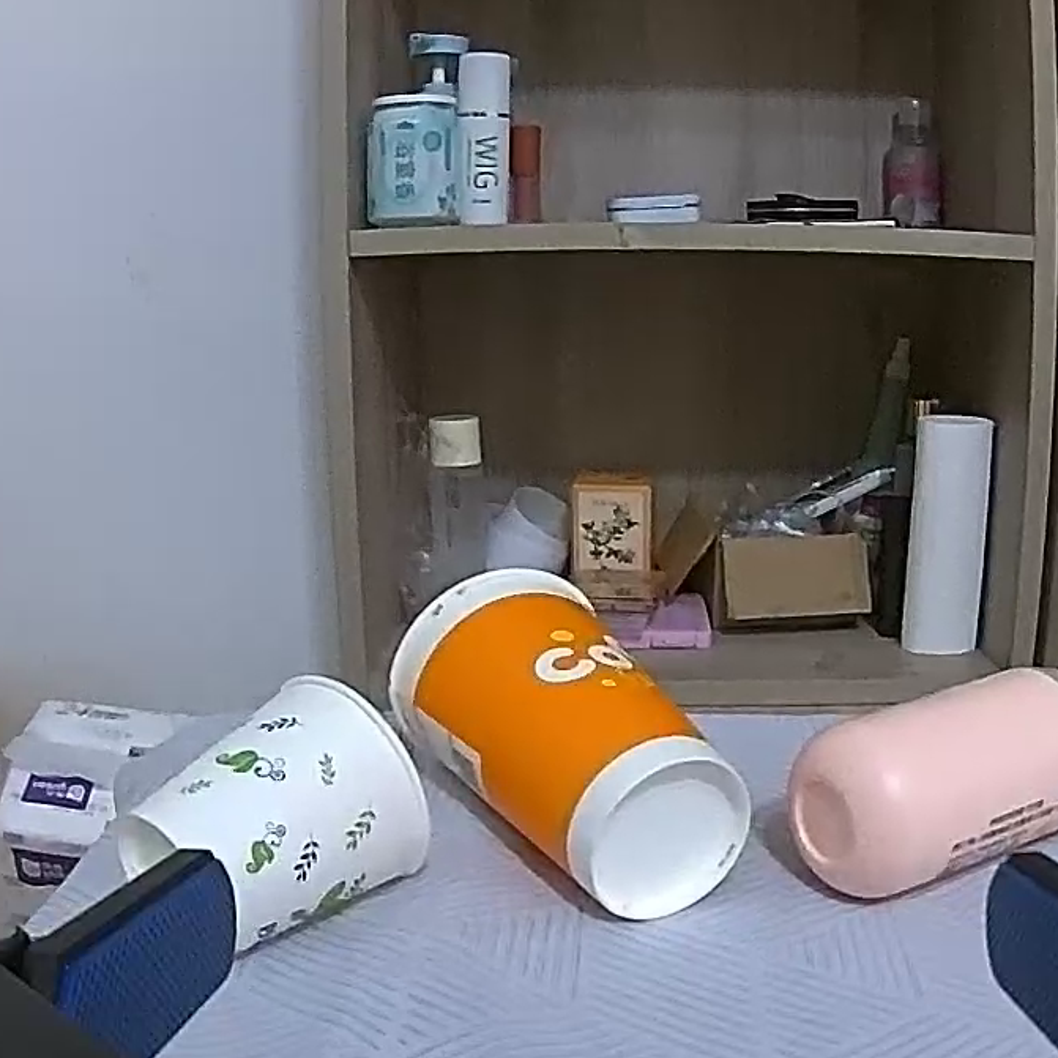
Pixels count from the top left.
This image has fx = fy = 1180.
closest to lens, the orange cup at pixel (x=508, y=677) or the white cup at pixel (x=308, y=798) - The white cup
grip width for the orange cup at pixel (x=508, y=677) - 67 mm
the pink cup at pixel (x=920, y=792) ↔ the orange cup at pixel (x=508, y=677) distance - 143 mm
the white patterned cloth distance from lens - 307 mm
